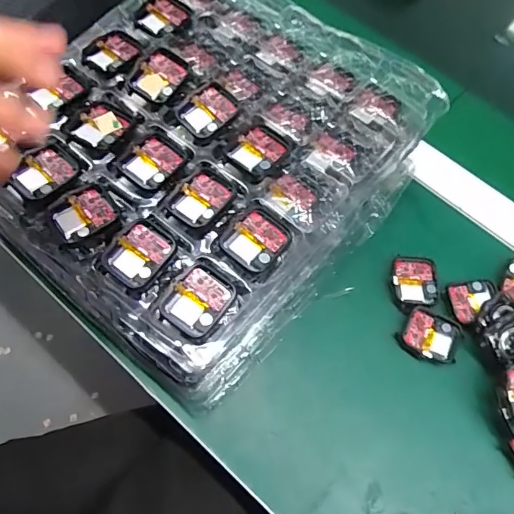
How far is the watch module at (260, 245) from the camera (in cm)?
28.5
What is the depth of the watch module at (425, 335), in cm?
34.2
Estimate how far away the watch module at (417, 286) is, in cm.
35.3
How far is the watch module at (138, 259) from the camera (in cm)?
27.9
